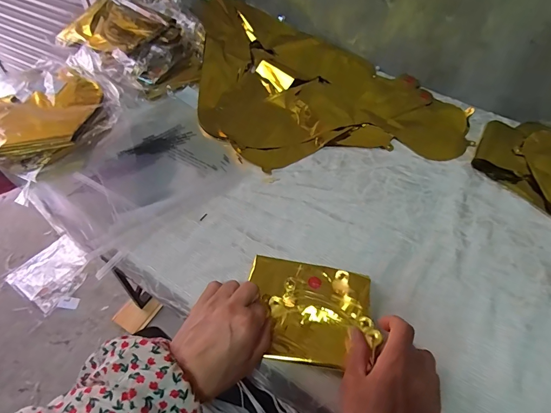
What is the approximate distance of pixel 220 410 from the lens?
0.478 metres

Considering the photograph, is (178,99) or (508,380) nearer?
(508,380)

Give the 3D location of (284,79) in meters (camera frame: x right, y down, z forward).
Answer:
(0.017, -0.236, 0.624)

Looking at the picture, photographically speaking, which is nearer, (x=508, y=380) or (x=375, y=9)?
(x=508, y=380)

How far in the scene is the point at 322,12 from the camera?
69.2 centimetres

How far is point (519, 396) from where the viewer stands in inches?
13.52

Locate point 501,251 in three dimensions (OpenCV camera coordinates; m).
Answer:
(0.301, 0.060, 0.453)

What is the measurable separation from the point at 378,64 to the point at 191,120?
1.333ft

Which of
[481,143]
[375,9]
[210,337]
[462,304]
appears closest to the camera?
[210,337]

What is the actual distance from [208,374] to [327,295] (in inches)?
6.09

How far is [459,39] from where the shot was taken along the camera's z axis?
0.592 m

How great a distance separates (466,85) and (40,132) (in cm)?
71.8

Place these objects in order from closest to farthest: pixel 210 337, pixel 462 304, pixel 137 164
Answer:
pixel 210 337
pixel 462 304
pixel 137 164

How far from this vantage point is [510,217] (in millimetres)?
491

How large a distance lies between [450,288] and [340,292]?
146 mm

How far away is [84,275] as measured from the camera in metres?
1.173

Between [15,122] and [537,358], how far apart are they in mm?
727

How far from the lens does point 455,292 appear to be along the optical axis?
1.362 feet

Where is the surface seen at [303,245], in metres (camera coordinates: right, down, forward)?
(0.036, 0.050, 0.442)

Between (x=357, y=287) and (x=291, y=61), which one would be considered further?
(x=291, y=61)

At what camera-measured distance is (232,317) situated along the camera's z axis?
30.8 cm

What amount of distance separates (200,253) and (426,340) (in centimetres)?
27.6

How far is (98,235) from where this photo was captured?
415 millimetres
